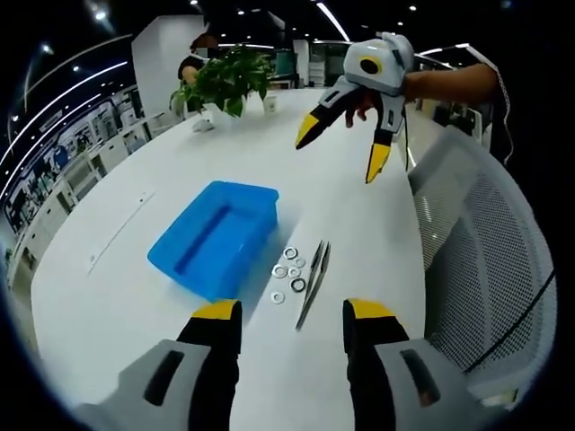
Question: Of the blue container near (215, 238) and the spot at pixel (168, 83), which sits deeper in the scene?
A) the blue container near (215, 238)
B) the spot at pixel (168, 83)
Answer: B) the spot at pixel (168, 83)

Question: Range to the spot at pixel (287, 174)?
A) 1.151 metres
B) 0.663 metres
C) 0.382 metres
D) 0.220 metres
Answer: C) 0.382 metres

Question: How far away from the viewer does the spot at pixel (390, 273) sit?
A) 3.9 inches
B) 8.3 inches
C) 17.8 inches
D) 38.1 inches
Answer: B) 8.3 inches

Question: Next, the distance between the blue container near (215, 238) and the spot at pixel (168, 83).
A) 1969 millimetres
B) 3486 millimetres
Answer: B) 3486 millimetres

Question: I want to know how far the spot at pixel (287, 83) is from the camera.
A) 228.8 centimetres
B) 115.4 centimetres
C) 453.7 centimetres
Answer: A) 228.8 centimetres

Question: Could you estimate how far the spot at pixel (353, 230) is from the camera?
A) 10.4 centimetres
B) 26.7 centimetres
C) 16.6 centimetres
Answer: B) 26.7 centimetres

